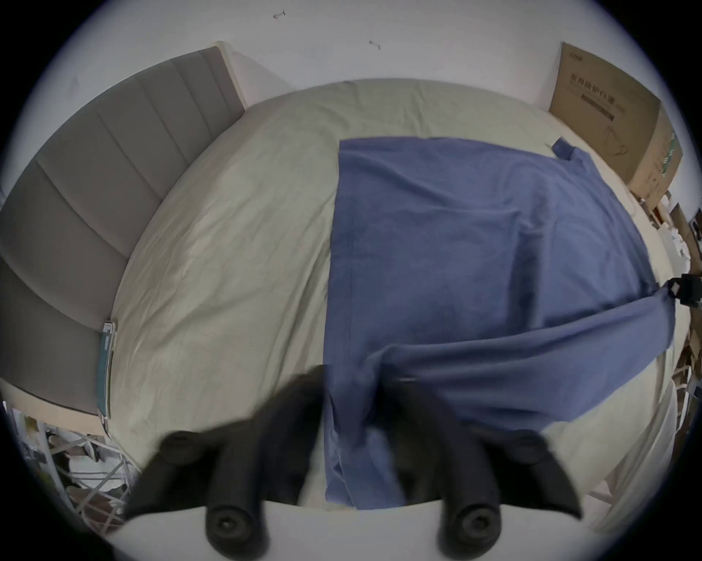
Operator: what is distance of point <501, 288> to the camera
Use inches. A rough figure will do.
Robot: 6 in or so.
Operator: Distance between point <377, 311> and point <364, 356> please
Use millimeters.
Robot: Around 34 mm, point to point.
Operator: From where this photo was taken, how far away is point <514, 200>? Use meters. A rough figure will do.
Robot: About 0.19 m.
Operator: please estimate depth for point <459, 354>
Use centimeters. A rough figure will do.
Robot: It's about 12 cm away.
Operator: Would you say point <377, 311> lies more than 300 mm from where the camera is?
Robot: no
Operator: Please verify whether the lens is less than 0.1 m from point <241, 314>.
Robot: no
